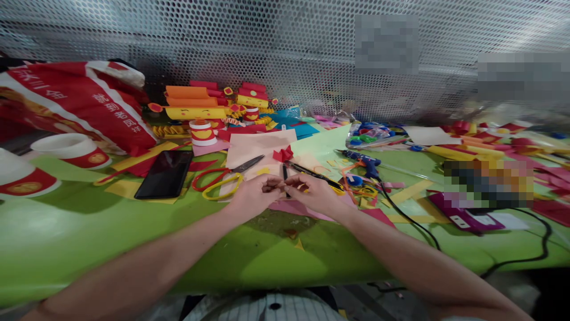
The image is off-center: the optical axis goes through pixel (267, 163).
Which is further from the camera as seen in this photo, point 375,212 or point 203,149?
point 203,149

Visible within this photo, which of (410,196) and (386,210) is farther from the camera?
(410,196)

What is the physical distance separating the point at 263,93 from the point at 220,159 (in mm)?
326

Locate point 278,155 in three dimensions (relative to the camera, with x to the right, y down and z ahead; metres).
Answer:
(0.030, -0.029, 0.385)

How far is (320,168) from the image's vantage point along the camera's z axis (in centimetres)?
36.1

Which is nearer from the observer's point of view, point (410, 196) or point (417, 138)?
point (410, 196)

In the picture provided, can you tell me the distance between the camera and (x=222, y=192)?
30.2cm

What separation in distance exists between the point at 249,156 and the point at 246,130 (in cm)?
16.0

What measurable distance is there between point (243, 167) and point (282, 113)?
14.13 inches

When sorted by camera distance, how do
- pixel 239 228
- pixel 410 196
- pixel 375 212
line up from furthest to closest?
pixel 410 196 → pixel 375 212 → pixel 239 228

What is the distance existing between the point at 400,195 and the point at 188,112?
0.583 metres

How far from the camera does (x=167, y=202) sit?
0.275 meters

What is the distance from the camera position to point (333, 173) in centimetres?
35.9

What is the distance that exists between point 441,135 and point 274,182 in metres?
0.789

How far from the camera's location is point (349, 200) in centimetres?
31.5

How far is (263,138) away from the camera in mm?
449

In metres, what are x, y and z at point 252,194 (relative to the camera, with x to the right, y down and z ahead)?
(-0.023, 0.065, 0.219)

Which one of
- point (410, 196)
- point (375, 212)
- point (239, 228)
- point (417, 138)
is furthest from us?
point (417, 138)

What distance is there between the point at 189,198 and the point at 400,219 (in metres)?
0.439

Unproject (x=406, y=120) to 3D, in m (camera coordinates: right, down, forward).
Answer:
(0.665, -0.266, 0.668)

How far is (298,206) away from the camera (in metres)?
0.289

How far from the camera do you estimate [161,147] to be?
1.246 ft

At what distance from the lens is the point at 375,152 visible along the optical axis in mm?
477
